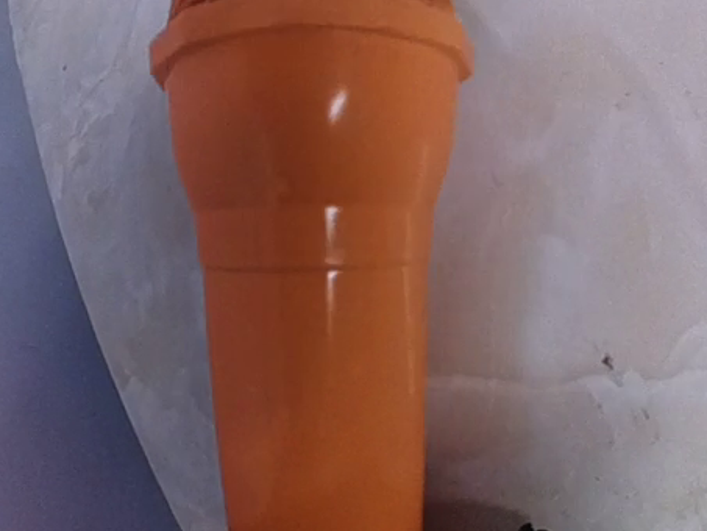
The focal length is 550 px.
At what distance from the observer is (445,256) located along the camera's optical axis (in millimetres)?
102

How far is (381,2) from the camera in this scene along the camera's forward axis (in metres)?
0.07

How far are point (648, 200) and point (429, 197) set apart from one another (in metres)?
0.04

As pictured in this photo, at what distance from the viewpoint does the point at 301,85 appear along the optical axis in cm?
6.8

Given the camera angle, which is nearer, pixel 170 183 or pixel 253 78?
pixel 253 78

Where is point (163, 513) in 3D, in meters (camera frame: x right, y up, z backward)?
(-0.066, -0.084, -0.168)

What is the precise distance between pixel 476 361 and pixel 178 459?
8.9 centimetres

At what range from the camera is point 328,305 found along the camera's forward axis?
0.07m

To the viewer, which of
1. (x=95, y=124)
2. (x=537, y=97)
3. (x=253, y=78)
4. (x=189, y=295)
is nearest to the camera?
(x=253, y=78)

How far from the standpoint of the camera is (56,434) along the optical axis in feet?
0.55

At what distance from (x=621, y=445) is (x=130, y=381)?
0.13 meters

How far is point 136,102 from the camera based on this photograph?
0.482 feet

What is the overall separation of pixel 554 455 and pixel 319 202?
0.206ft

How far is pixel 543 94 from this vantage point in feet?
0.30

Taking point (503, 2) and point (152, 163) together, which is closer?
point (503, 2)

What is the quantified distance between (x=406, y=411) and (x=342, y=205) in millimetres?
32

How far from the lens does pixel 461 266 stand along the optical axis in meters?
0.10

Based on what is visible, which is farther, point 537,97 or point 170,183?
point 170,183

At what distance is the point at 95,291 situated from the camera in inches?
6.16

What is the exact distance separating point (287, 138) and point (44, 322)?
0.17 metres

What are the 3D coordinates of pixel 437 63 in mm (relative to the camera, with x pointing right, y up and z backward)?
(12, 28, -74)

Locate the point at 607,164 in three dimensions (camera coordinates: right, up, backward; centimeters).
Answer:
(4.4, 1.8, -8.8)

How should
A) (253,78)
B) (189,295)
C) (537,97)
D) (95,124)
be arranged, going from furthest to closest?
(95,124), (189,295), (537,97), (253,78)
